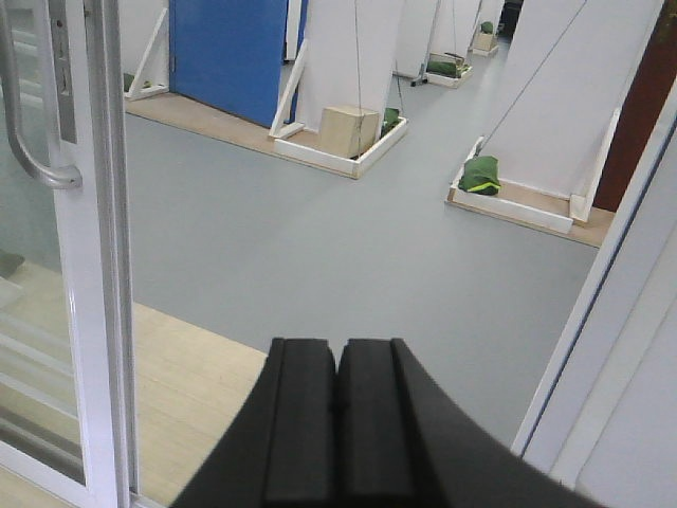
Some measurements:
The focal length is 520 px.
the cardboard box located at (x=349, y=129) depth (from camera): 9.2 feet.
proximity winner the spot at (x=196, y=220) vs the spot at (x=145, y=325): The spot at (x=145, y=325).
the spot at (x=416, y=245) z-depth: 7.5 feet.
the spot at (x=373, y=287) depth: 6.4 feet.
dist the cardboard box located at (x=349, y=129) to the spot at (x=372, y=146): 1.2 feet.
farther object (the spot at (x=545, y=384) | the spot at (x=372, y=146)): The spot at (x=372, y=146).
